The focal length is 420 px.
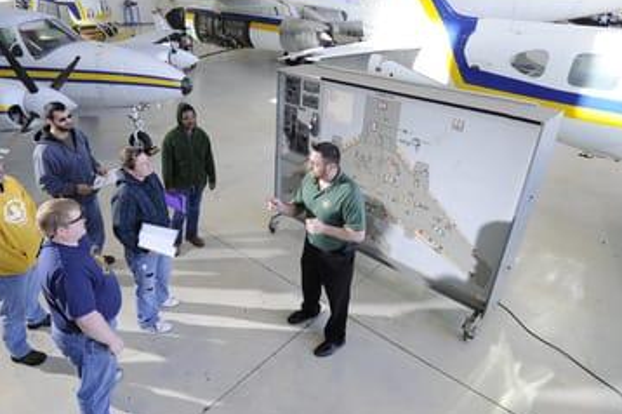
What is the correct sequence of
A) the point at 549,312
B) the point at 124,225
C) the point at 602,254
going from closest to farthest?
the point at 124,225 → the point at 549,312 → the point at 602,254

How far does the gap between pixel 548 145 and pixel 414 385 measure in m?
2.06

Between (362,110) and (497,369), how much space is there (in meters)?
2.49

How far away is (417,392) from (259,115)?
7166mm

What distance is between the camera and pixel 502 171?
11.0 feet

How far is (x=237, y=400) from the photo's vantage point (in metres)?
3.17

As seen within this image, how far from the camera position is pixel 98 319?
2117 mm

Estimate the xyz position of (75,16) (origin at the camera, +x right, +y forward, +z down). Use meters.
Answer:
(-10.56, 17.39, -8.50)

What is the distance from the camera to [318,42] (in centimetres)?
1184

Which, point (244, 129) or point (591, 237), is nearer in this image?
point (591, 237)

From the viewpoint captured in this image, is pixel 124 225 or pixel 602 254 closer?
pixel 124 225

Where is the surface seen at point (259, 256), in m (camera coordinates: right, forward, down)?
(-0.62, 4.80, 0.56)

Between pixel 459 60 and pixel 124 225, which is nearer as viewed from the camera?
pixel 124 225

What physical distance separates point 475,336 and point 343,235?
1843 millimetres

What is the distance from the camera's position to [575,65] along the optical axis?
5.16 metres

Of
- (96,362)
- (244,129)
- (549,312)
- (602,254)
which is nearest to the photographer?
(96,362)

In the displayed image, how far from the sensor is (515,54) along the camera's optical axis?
220 inches

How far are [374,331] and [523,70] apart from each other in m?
3.91

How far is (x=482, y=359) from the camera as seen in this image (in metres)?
3.76

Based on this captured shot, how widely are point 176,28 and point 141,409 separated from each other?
13410mm

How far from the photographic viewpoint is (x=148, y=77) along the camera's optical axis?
6727mm

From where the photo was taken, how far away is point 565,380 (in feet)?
12.0

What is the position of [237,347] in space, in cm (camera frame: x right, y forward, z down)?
(-66, 363, 120)
